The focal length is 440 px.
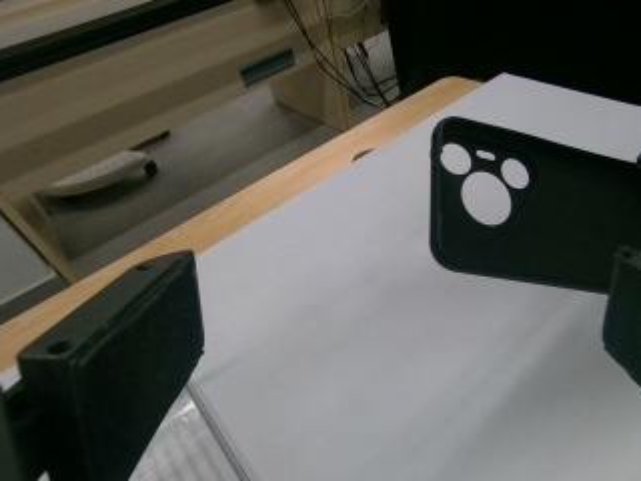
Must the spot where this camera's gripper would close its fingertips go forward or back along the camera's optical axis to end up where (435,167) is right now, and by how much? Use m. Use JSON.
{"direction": "forward", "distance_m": 0.089}

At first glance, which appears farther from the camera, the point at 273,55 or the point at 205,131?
the point at 205,131

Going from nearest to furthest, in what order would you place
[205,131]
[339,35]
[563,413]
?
[563,413]
[339,35]
[205,131]

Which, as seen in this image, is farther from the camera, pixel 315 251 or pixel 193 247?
pixel 193 247

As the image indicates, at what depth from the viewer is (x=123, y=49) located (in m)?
1.258

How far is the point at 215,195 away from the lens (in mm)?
1713

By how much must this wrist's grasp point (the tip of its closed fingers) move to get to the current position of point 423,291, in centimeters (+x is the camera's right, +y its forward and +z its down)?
(6.7, 24.4, 3.5)

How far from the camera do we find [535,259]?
0.201 m

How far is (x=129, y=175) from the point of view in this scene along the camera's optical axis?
6.357 ft

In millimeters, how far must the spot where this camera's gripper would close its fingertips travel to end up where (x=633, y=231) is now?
189

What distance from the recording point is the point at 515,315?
0.319m

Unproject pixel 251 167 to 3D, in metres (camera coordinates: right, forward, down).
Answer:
(-0.277, 1.805, -0.299)

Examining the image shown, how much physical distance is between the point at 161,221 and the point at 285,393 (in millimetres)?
1470

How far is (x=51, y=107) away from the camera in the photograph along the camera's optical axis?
123.3 cm

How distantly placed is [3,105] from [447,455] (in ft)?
4.448

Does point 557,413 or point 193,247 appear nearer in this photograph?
point 557,413

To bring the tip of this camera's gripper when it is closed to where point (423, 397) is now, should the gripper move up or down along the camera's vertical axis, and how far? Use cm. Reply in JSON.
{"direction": "down", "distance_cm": 10.0}

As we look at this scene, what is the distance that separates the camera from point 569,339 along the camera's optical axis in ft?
0.967

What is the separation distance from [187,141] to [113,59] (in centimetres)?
83.1

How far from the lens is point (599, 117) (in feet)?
1.574

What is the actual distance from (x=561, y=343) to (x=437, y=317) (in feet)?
0.295

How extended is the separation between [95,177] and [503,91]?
5.457ft

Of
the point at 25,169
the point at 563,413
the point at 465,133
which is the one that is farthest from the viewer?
the point at 25,169

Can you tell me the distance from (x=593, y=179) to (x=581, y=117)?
12.71 inches

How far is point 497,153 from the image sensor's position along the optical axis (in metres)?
0.219

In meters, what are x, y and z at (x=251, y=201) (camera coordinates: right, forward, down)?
(-0.083, 0.543, -0.048)

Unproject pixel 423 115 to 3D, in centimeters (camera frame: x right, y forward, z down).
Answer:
(14.7, 60.7, -17.8)
